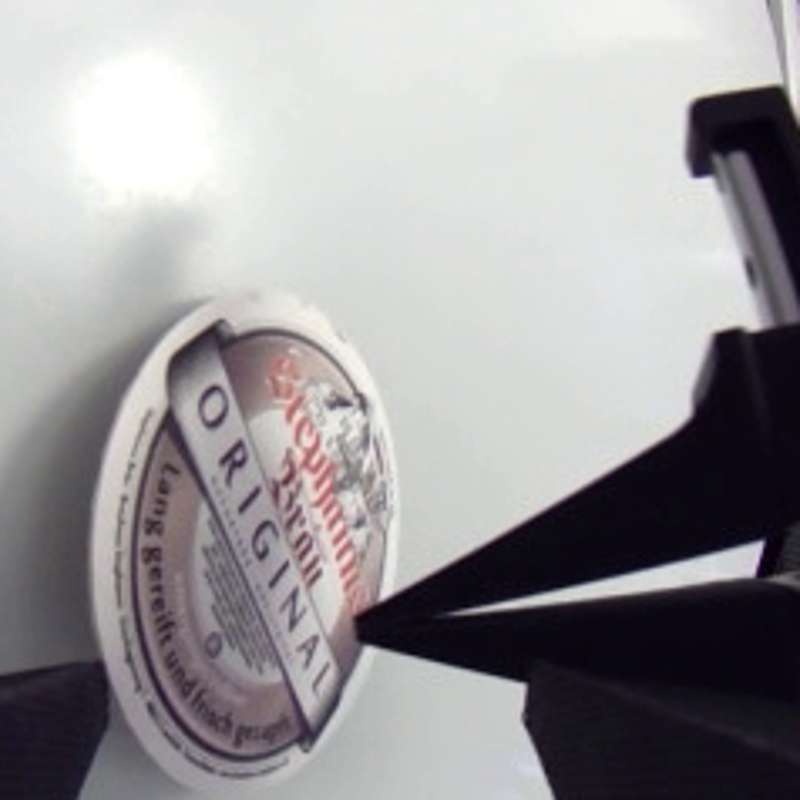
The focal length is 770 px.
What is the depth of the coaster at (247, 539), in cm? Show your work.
True size ≈ 9.2 cm
Edges: (243, 297), (243, 781)
Size in the image = 781 − 297 = 484 px
Depth = focal length × true size / size in the image = 770 × 9.2 / 484 = 14.6 cm
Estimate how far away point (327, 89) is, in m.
0.161
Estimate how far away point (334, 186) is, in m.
0.166
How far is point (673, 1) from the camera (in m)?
0.359
